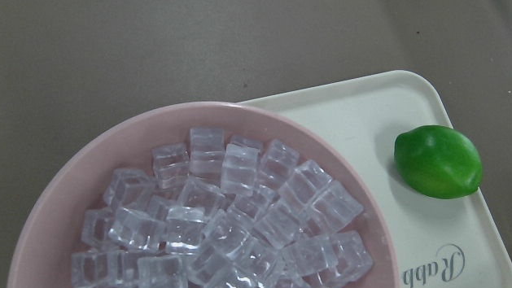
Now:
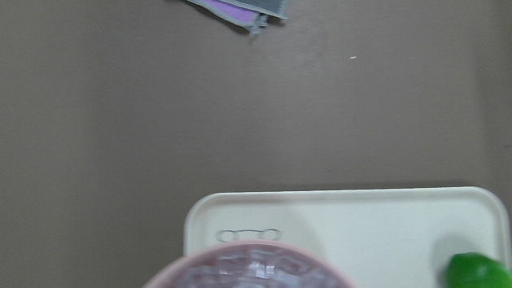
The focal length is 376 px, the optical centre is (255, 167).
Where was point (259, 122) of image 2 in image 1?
[154, 51]
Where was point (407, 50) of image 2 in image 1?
out of view
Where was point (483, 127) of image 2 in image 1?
[389, 16]
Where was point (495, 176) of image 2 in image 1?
[415, 60]
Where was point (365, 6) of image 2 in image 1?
out of view
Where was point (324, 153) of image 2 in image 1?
[235, 70]
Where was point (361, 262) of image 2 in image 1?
hidden
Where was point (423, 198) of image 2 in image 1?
[351, 93]
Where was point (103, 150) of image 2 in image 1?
out of view
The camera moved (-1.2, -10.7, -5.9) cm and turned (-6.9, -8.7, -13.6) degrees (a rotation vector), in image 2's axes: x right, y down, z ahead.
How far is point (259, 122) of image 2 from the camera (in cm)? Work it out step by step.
In image 1: (154, 51)
Lens distortion: small
With the camera's turn undone = (154, 51) rotated by (6.9, 8.7, 13.6) degrees = (245, -12)
Parallax in y = -12 - 122 = -134 px
Pixels from centre = -12 - 167 = -179 px
Depth = (focal length * move down - pixels from centre * move ahead) / parallax = (376 * (-10.7) - (-179) * (-5.9)) / (-134) = (-4023.2 - 1056.1) / (-134) = -5079.3 / (-134) = 37.9 cm
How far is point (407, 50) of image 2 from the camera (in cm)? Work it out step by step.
In image 1: out of view, so can't triangulate
Estimated depth ≈ 39.3 cm
